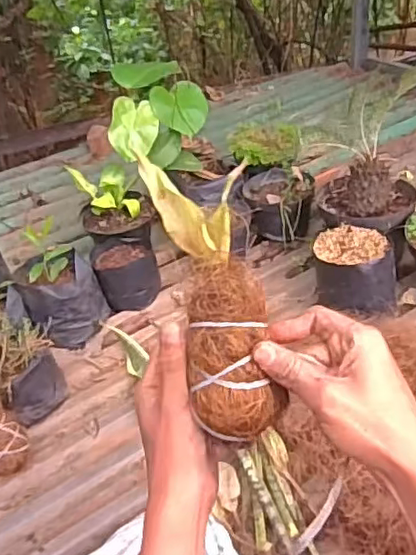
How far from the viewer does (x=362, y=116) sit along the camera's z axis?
45.96 inches

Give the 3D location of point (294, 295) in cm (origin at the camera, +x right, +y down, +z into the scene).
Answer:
(18.7, 3.6, 128.2)

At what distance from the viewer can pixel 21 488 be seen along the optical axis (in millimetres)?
1016

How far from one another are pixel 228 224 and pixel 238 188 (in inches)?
40.75

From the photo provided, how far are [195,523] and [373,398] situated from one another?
0.151 m

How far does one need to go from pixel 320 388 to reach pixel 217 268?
0.342ft

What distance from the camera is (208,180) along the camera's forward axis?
146.7 centimetres

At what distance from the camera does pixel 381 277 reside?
3.566 ft

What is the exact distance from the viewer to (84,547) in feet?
2.996

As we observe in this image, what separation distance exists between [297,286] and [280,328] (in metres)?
0.879

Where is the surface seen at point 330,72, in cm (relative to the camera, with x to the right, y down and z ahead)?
(46.9, -78.6, 220.7)

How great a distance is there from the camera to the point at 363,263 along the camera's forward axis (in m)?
1.076

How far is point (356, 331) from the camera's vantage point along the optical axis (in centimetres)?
40.0

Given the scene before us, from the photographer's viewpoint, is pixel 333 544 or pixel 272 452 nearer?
pixel 333 544

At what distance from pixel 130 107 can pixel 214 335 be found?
104.3cm

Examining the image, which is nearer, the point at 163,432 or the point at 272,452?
the point at 163,432

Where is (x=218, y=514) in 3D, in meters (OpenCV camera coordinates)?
(0.018, 0.332, 0.889)

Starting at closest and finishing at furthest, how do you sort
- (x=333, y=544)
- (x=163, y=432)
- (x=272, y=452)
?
(x=163, y=432)
(x=333, y=544)
(x=272, y=452)

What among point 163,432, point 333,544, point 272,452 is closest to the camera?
point 163,432

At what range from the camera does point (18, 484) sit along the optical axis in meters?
1.017

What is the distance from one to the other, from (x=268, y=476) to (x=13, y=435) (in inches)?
16.24

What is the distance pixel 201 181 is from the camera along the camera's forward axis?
4.848 feet
